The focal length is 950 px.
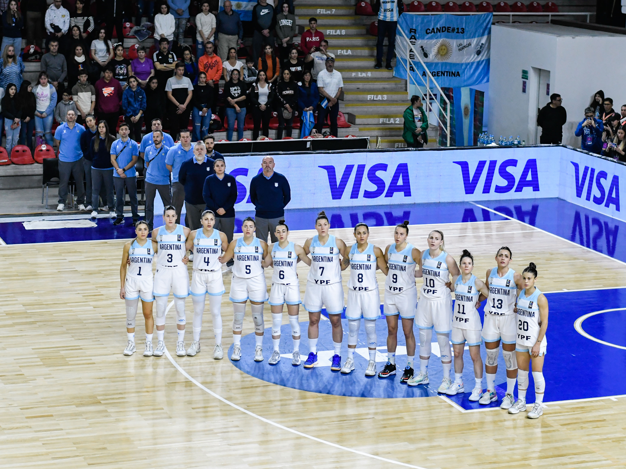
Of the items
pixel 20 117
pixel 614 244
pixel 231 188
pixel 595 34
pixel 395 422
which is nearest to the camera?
pixel 395 422

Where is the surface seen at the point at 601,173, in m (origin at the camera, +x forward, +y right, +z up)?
(20.19, 6.14, 1.29)

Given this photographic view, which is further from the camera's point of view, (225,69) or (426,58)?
(426,58)

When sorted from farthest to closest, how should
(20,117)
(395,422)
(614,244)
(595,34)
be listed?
(595,34)
(20,117)
(614,244)
(395,422)

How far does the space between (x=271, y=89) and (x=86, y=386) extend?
12.5 metres

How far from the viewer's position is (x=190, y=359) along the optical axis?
468 inches

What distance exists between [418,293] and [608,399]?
4127 millimetres

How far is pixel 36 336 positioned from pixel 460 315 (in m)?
5.72

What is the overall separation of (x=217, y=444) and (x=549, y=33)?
1869 centimetres

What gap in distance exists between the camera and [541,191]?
21.8 meters

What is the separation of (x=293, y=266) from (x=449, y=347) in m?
2.11

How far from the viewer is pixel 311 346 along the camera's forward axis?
11656 millimetres

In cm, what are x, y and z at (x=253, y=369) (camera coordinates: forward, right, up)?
(1159, -73, -166)

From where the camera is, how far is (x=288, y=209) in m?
20.3

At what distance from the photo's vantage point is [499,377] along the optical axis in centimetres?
1154

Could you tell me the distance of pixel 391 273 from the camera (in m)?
11.0

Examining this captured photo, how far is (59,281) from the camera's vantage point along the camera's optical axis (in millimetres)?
15130

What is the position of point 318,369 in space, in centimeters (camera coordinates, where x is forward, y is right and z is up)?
(1166, 7, -166)

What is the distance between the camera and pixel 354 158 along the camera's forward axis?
810 inches

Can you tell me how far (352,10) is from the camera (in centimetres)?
2770

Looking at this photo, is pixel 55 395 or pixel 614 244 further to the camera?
pixel 614 244

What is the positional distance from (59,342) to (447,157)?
36.8ft

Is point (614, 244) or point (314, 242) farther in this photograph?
point (614, 244)
